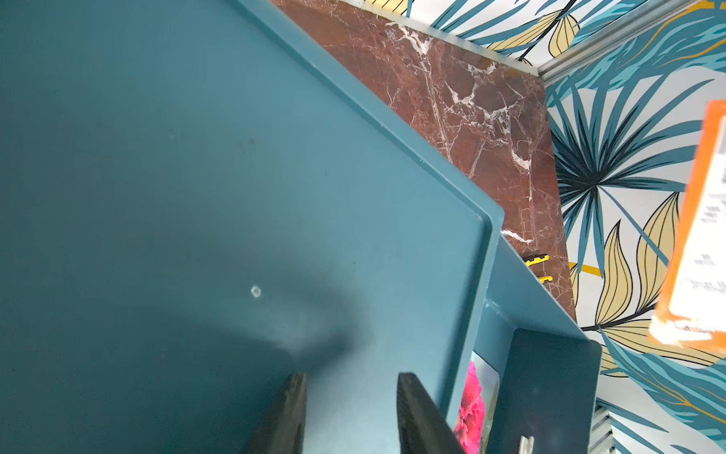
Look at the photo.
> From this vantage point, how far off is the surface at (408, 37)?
18.0 inches
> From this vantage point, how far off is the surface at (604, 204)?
24.4 inches
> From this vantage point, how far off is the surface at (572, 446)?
8.2 inches
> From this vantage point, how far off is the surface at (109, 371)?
2.7 inches
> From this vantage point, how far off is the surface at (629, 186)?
23.1 inches
